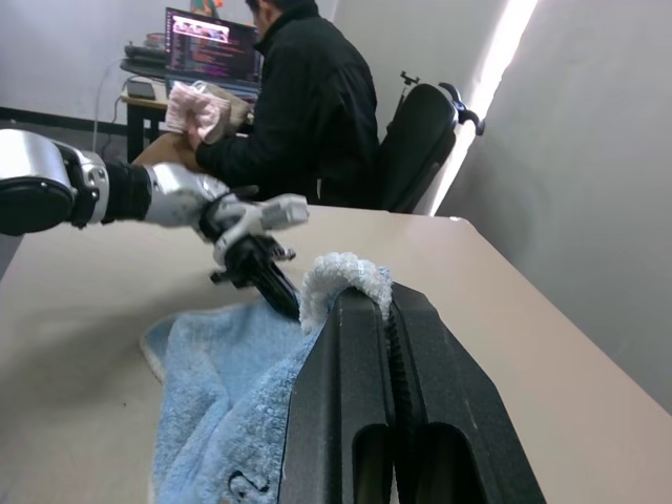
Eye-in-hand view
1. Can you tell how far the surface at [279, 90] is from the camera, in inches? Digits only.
37.1
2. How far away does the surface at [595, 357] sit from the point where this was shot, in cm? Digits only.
62.5
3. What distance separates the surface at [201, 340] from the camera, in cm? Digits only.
41.7
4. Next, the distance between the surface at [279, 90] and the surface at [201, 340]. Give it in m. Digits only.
0.697
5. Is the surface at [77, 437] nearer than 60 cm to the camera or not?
Yes
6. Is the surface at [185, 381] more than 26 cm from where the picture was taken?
Yes
